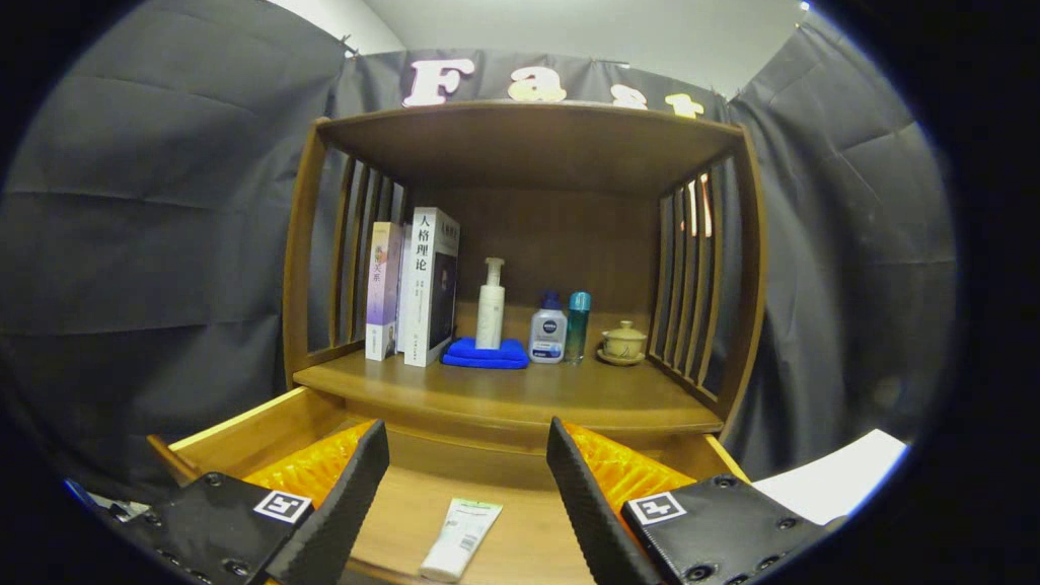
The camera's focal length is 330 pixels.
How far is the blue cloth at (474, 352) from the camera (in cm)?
52.4
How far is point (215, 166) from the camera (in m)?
0.667
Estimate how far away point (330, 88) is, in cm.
109.0
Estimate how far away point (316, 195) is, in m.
0.387
